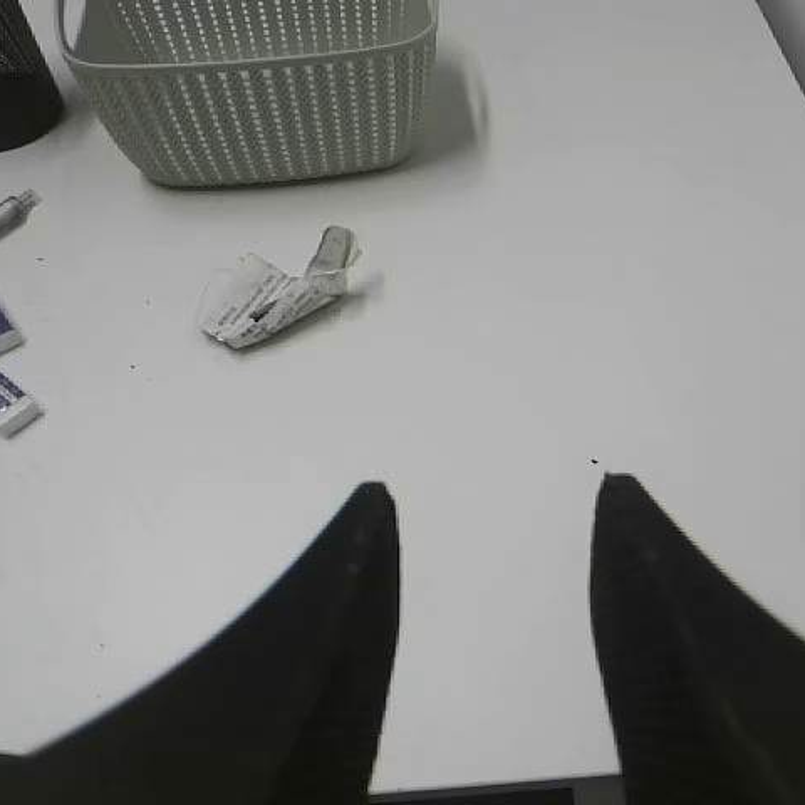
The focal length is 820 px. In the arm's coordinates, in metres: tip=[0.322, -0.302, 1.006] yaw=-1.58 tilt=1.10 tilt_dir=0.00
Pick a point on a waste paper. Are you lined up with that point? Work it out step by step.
Waste paper: pixel (279, 294)
Spot straight below the gripper: below the image
Gap right in the image ≈ -0.114 m
Gap up in the image ≈ 0.249 m
Image right, in the arm's axes = (cos(yaw), sin(yaw)) = (cos(-1.58), sin(-1.58)) = (-0.009, -1.000)
Image up, in the arm's axes = (-sin(yaw), cos(yaw)) = (1.000, -0.009)
Move = gap right × image right + gap up × image up = -0.114 × (-0.009, -1.000) + 0.249 × (1.000, -0.009) = (0.250, 0.112) m
Goal = tip + move = (0.322, -0.302) + (0.250, 0.112) = (0.572, -0.190) m
Length of the move = √(0.250² + 0.112²) = 0.274 m
Lined up (within 0.02 m)? 0.274 ≥ 0.02, so no
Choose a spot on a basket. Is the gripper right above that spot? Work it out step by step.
Basket: pixel (254, 101)
Spot straight below the gripper: below the image
Gap right in the image ≈ -0.130 m
Gap up in the image ≈ 0.347 m
Image right, in the arm's axes = (cos(yaw), sin(yaw)) = (cos(-1.58), sin(-1.58)) = (-0.009, -1.000)
Image up, in the arm's axes = (-sin(yaw), cos(yaw)) = (1.000, -0.009)
Move = gap right × image right + gap up × image up = -0.130 × (-0.009, -1.000) + 0.347 × (1.000, -0.009) = (0.348, 0.127) m
Goal = tip + move = (0.322, -0.302) + (0.348, 0.127) = (0.670, -0.175) m
Length of the move = √(0.348² + 0.127²) = 0.370 m
Lined up (within 0.02 m)? 0.370 ≥ 0.02, so no
